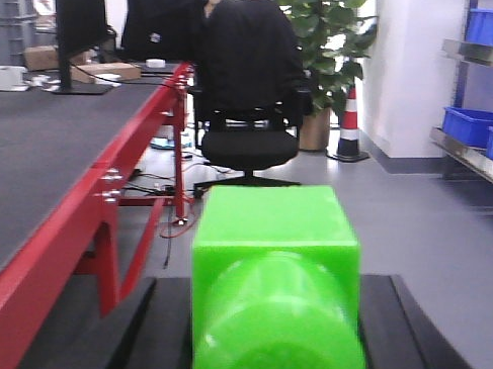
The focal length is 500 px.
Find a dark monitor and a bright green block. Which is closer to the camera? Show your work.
Dark monitor: at (78, 8), depth ≈ 165.0 cm
Bright green block: at (276, 239), depth ≈ 9.5 cm
Depths: 9.5 < 165.0
Answer: bright green block
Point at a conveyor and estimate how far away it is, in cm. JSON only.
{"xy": [21, 159], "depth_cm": 112.3}
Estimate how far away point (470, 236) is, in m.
2.41
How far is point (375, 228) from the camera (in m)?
2.46
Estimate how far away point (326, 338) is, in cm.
8.2
